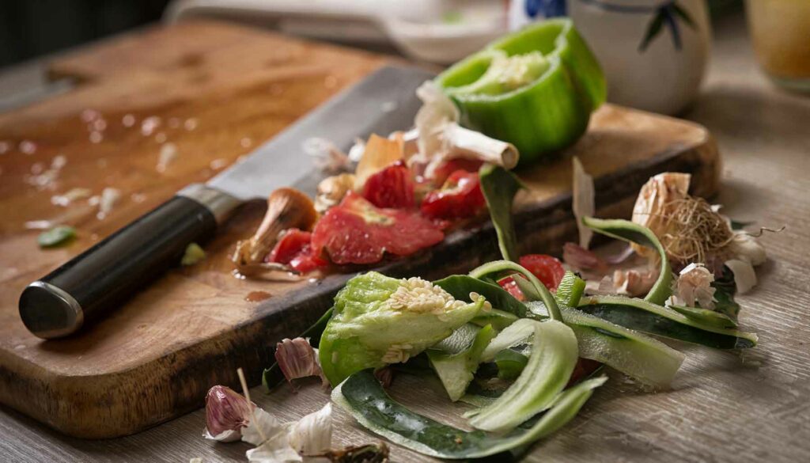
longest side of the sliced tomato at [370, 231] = 6.3 centimeters
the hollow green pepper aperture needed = 8.6 centimeters
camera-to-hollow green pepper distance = 84.4 centimeters
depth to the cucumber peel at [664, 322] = 70.9 centimeters
